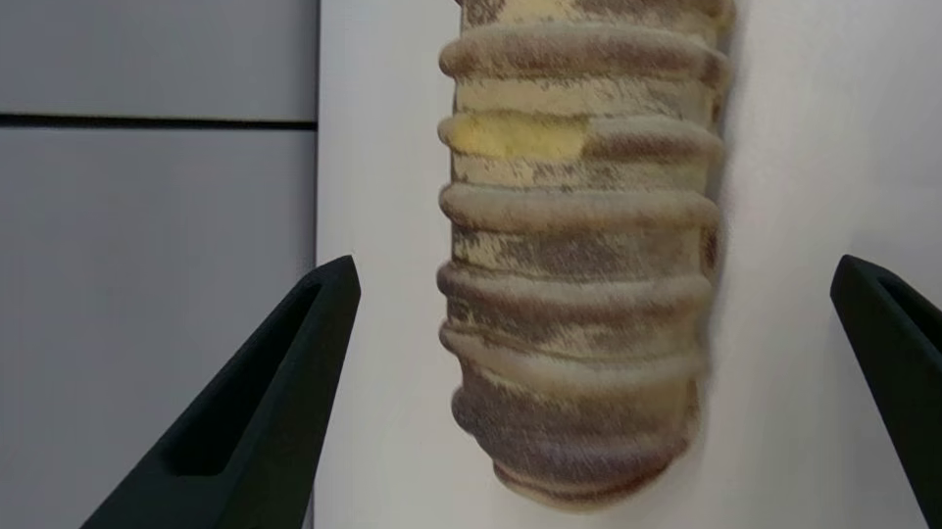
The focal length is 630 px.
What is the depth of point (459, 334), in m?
0.156
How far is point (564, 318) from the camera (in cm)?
13.6
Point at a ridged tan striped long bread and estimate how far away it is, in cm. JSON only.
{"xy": [588, 68], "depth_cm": 12.4}
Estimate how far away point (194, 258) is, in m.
0.190
